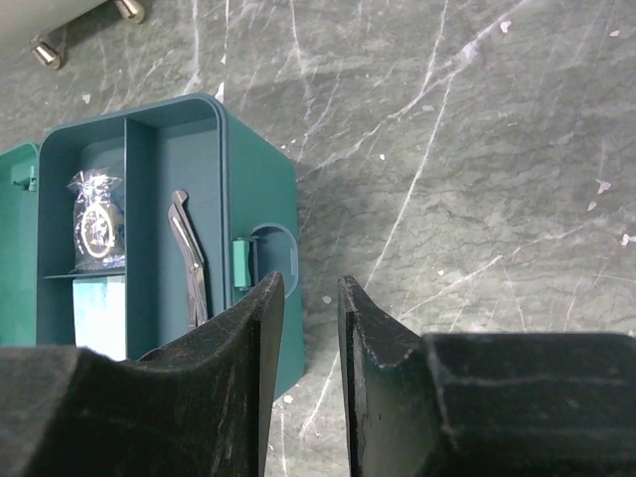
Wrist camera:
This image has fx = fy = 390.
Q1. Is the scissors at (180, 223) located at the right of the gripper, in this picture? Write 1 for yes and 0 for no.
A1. 0

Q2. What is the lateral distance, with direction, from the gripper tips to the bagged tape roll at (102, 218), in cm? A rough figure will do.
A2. Left by 15 cm

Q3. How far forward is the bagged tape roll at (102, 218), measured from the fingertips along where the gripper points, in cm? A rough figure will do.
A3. 9 cm

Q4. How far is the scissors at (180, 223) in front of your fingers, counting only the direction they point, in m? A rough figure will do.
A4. 0.09 m

